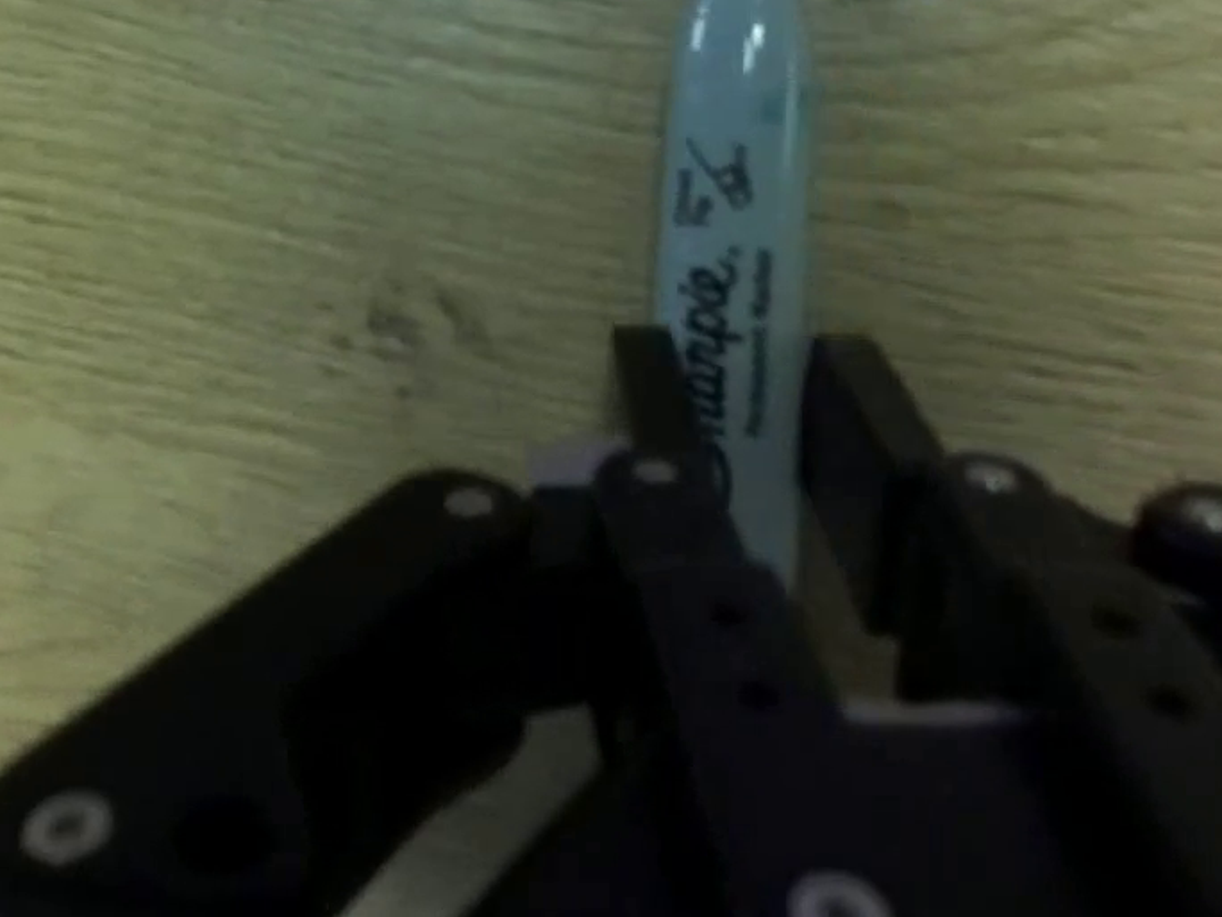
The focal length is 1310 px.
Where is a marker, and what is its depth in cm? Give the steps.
Position in the image: (736, 131)
Opposite edges: (656, 273), (804, 274)
Size in the image = sqrt((804 - 656)^2 + (274 - 273)^2) = 148 px
True size ≈ 1.9 cm
Depth = focal length * true size / size in the image = 1310 * 1.9 / 148 = 16.8 cm
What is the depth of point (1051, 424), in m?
0.18
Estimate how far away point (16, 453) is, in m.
0.20
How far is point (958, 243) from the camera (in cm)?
17.9
